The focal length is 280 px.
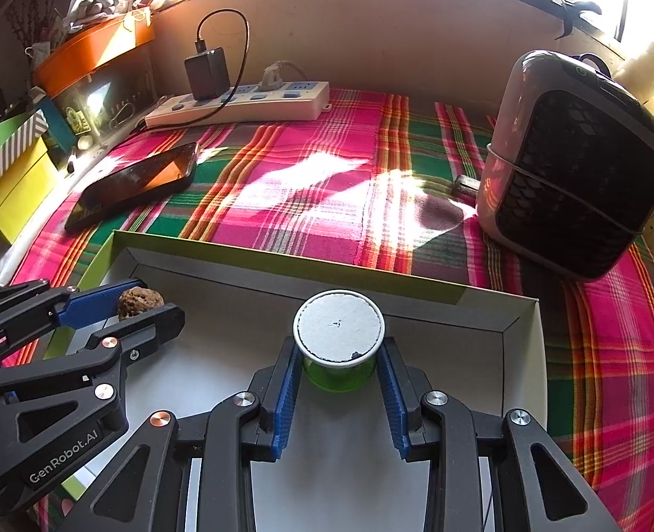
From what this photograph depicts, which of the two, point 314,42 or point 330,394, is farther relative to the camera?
point 314,42

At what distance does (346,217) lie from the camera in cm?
18.5

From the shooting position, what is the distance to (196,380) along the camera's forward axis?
123 mm

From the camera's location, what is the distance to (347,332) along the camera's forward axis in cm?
10.1

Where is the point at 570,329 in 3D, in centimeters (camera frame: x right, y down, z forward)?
(15.4, 3.9, 12.6)

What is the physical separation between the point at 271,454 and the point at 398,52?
0.448m

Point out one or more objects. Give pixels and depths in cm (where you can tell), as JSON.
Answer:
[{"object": "round white lid", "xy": [339, 334], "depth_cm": 10.0}, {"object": "pink-and-black mesh-fronted fan heater", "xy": [577, 163]}]

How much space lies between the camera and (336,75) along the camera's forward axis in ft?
1.189

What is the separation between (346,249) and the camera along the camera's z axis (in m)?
0.169

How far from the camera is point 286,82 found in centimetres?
30.3

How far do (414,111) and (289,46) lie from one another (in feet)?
0.755

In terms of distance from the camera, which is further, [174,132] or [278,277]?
[174,132]

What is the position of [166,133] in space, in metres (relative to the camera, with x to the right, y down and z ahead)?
(-0.218, -0.180, 0.307)

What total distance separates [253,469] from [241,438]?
0.054 meters

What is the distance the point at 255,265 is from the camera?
132mm

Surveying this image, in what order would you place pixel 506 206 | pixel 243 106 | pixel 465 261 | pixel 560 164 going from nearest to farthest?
1. pixel 560 164
2. pixel 506 206
3. pixel 465 261
4. pixel 243 106

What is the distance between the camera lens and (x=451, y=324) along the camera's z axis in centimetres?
13.1

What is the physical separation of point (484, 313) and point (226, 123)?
1.068 ft
